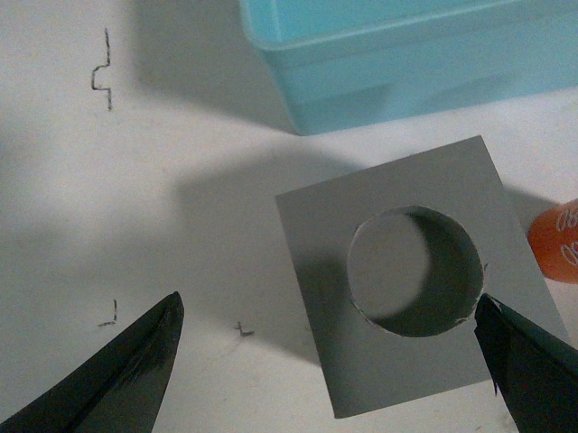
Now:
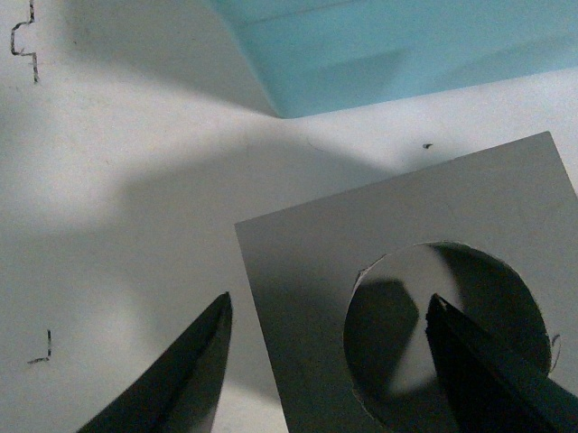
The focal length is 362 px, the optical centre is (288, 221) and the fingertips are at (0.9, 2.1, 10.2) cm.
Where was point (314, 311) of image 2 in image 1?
[327, 255]
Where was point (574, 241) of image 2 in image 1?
[498, 204]
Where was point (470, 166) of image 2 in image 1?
[428, 157]
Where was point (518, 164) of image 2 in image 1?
[460, 156]
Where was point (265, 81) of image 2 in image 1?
[291, 109]
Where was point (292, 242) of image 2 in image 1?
[311, 209]
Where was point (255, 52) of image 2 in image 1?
[287, 88]
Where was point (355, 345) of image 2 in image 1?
[356, 279]
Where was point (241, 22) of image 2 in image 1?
[280, 67]
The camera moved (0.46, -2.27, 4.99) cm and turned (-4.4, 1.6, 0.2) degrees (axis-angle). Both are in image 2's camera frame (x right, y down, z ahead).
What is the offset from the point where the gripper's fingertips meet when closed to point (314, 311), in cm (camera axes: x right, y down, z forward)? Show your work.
Same point in image 1: (327, 255)
Lens distortion: small
Corrected for the turn = (327, 255) rotated by (4.4, -1.6, -0.2) degrees = (317, 227)
Disparity in y = 227 - 311 = -84 px
Pixels from centre = 227 - 221 = 6 px
Depth = (focal length * move down - pixels from centre * move ahead) / disparity = (362 * (-2.27) - 6 * 4.99) / (-84) = (-821.74 - 29.94) / (-84) = -851.68 / (-84) = 10.1 cm
Right of the camera = (x - centre x) * depth / focal length = (314 - 288) * 10.1 / 362 = 0.7 cm
Down from the camera = (y - centre y) * depth / focal length = (311 - 221) * 10.1 / 362 = 2.5 cm
From the fingertips = (right, down, depth) - fingertips = (0.7, 2.5, 10.1) - (0.9, 2.1, 10.2) = (-0.2, 0.4, -0.1) cm
Is that point where the fingertips would close? yes
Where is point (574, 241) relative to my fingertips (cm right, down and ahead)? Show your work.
Same point in image 1: (498, 204)
Lens distortion: small
Corrected for the turn = (498, 204) rotated by (4.4, -1.6, -0.2) degrees = (486, 176)
Disparity in x = 486 - 574 = -88 px
Pixels from centre = 486 - 288 = 198 px
Depth = (focal length * move right - pixels from centre * move ahead) / disparity = (362 * 0.46 - 198 * 4.99) / (-88) = (166.52 - 988.02) / (-88) = -821.5 / (-88) = 9.3 cm
Right of the camera = (x - centre x) * depth / focal length = (574 - 288) * 9.3 / 362 = 7.3 cm
Down from the camera = (y - centre y) * depth / focal length = (241 - 221) * 9.3 / 362 = 0.5 cm
From the fingertips = (right, down, depth) - fingertips = (7.3, 0.5, 9.3) - (0.9, 2.1, 10.2) = (6.4, -1.6, -0.9) cm
Is that point where the fingertips would close? no
